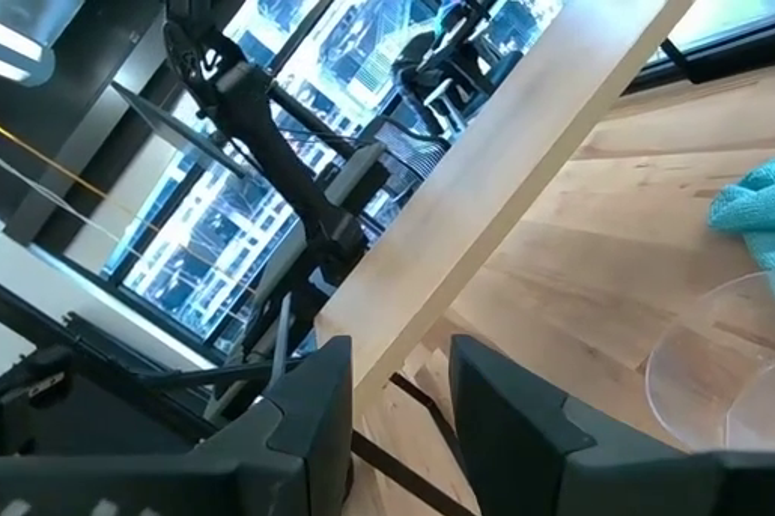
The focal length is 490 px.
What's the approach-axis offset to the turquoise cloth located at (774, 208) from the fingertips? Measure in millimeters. Counting only the direction the gripper points, the turquoise cloth located at (774, 208) is ahead of the jaw tips by 165 millimeters.
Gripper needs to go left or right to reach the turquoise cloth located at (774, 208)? To reach the turquoise cloth located at (774, 208), the hand has to go right.
